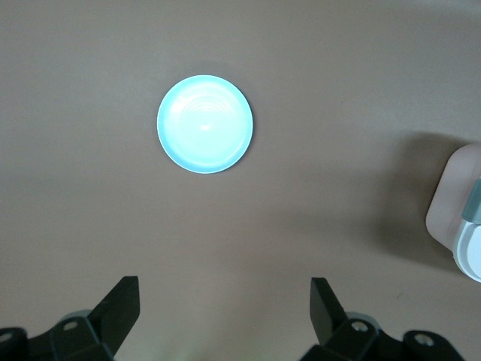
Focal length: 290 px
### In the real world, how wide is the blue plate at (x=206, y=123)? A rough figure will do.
Roughly 19 cm

